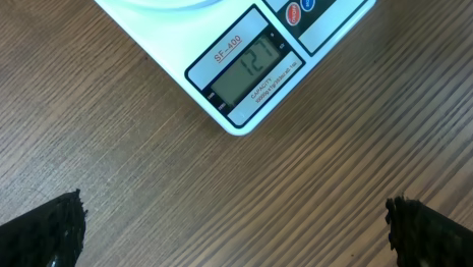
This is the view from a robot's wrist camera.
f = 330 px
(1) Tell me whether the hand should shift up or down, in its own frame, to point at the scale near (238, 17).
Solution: up
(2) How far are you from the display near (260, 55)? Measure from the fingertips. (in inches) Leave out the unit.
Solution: 5.8
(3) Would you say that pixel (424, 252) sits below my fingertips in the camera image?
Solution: yes
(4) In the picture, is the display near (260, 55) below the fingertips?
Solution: no
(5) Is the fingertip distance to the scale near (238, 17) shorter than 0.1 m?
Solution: no
